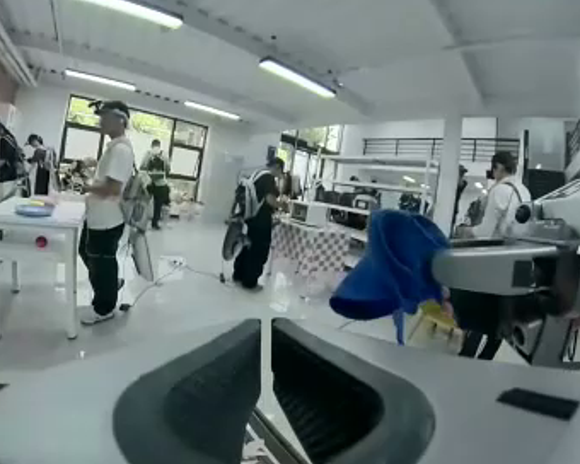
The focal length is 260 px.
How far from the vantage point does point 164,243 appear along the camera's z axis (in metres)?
3.815

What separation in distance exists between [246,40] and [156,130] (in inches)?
128.41

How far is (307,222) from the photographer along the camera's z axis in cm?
311.0

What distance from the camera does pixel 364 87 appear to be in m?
3.525

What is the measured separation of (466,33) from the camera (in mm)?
1792

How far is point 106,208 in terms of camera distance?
1.423 metres

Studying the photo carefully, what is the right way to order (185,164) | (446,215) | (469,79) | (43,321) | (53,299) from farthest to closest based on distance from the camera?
(185,164), (446,215), (469,79), (53,299), (43,321)

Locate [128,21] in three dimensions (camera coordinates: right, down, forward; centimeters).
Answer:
(-195.4, -254.9, 212.9)

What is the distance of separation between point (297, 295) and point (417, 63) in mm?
3120

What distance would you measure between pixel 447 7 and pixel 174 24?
2.466 meters

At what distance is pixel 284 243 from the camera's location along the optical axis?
314.1 cm

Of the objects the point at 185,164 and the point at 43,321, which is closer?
the point at 43,321

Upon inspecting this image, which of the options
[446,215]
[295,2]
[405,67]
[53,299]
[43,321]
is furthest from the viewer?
[446,215]

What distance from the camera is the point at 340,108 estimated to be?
442.6 centimetres

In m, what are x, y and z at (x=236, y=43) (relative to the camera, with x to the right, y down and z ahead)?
(-0.578, -2.127, 2.382)

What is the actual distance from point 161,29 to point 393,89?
133.33 inches

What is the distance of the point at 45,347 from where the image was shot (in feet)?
3.804

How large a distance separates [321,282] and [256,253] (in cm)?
87.8

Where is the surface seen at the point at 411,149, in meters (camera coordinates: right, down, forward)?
(2.388, -1.537, 4.597)

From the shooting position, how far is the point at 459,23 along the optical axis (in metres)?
1.687

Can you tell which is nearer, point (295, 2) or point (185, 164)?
point (295, 2)

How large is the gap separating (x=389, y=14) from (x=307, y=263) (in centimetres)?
267.5

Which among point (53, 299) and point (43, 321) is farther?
point (53, 299)
